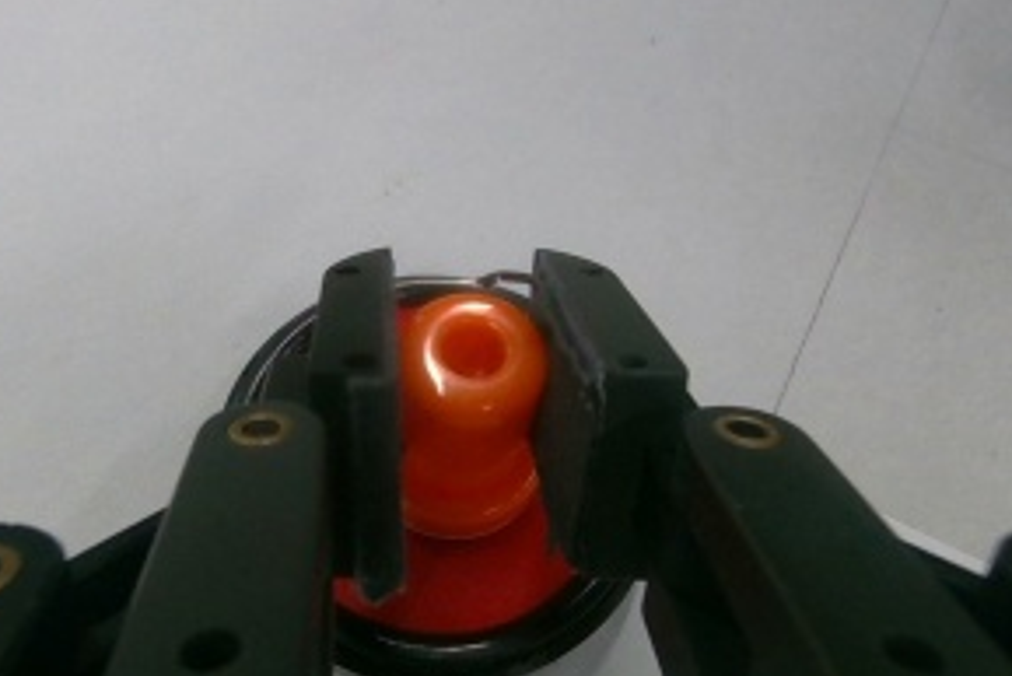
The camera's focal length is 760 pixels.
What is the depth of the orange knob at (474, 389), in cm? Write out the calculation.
Real span ≈ 3.2 cm
Edges: (474, 295), (474, 537)
Span in pixels = 537 - 295 = 242 px
Depth = focal length · real span / span in pixels = 760 · 3.2 / 242 = 10.0 cm
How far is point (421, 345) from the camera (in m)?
0.099
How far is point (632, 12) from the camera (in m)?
0.194
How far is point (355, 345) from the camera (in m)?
0.083
